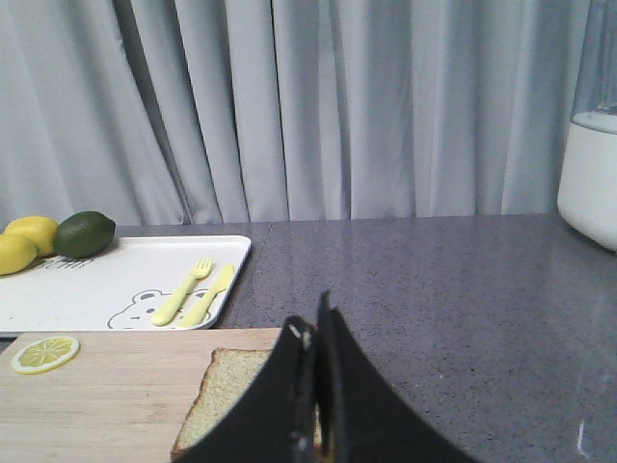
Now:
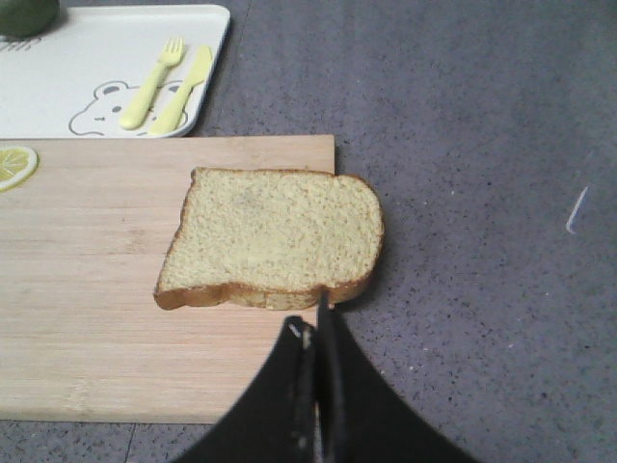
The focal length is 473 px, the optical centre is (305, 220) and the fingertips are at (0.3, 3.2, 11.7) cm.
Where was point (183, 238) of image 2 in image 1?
[201, 405]
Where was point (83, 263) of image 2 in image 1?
[107, 431]
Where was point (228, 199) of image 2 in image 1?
[242, 373]
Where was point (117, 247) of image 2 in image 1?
[139, 417]
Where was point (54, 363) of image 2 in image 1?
out of view
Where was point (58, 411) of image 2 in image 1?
out of view
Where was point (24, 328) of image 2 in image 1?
out of view
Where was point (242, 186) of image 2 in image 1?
[255, 363]
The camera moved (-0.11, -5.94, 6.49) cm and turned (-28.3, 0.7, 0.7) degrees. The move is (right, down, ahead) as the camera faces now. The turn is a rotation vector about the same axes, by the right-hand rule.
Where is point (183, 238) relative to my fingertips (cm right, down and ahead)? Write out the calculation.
Same point in image 1: (201, 405)
Lens distortion: small
Without the rotation = (201, 405) rotated by (28.3, -0.7, -0.7) degrees = (202, 164)
Shift in y = 164 - 238 = -74 px
Pixels from centre = 164 - 220 = -56 px
Depth = (focal length * move down - pixels from centre * move ahead) / shift = (473 * (-5.94) - (-56) * 6.49) / (-74) = (-2809.62 - (-363.44)) / (-74) = -2446.18 / (-74) = 33.1 cm
Right of the camera = (x - centre x) * depth / focal length = (183 - 305) * 33.1 / 473 = -8.5 cm
Down from the camera = (y - centre y) * depth / focal length = (238 - 220) * 33.1 / 473 = 1.3 cm
Offset = (right, down, depth) - fingertips = (-8.5, 1.3, 33.1) - (0.3, 3.2, 11.7) = (-8.8, -1.9, 21.4) cm
If I closed now, would that point be between the fingertips? no
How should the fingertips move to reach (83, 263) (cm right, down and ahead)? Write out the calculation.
Same point in image 1: (107, 431)
Lens distortion: small
Without the rotation = (107, 431) rotated by (28.3, -0.7, -0.7) degrees = (118, 187)
Shift in y = 187 - 263 = -76 px
Pixels from centre = 187 - 220 = -33 px
Depth = (focal length * move down - pixels from centre * move ahead) / shift = (473 * (-5.94) - (-33) * 6.49) / (-76) = (-2809.62 - (-214.17)) / (-76) = -2595.45 / (-76) = 34.2 cm
Right of the camera: about -15.9 cm
Down from the camera: about 3.1 cm
Offset = (right, down, depth) - fingertips = (-15.9, 3.1, 34.2) - (0.3, 3.2, 11.7) = (-16.2, -0.1, 22.5) cm
If I closed now, would that point be between the fingertips? no
